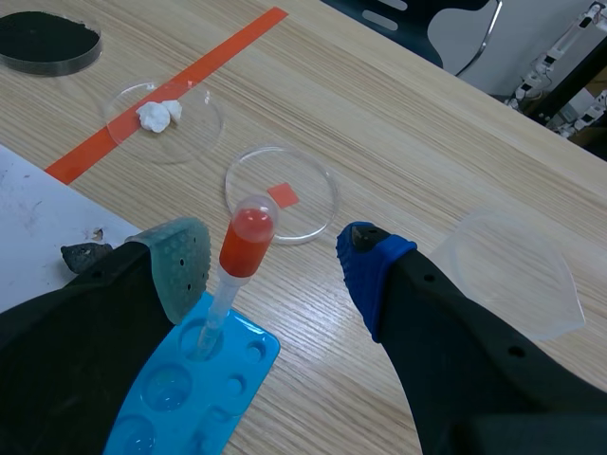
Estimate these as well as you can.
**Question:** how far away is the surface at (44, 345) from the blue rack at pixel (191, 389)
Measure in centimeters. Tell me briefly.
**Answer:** roughly 9.2 centimeters

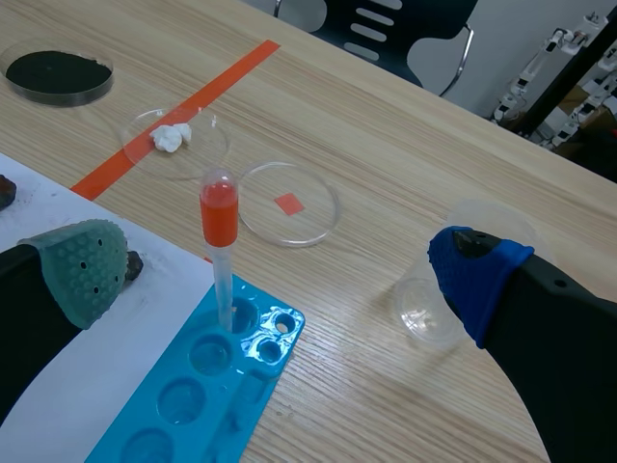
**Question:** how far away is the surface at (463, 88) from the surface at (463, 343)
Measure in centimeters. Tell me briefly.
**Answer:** roughly 172.9 centimeters

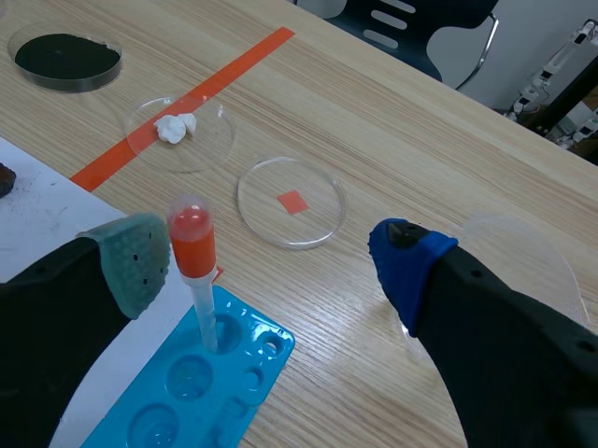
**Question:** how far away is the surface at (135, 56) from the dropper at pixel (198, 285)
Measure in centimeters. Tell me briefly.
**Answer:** roughly 33.5 centimeters

